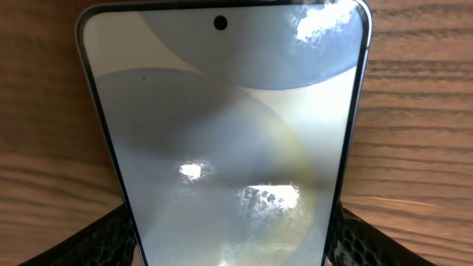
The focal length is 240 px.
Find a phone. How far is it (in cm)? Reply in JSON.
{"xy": [225, 78], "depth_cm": 6.5}
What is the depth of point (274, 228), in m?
0.088
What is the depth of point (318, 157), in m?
0.076
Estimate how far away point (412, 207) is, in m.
0.101
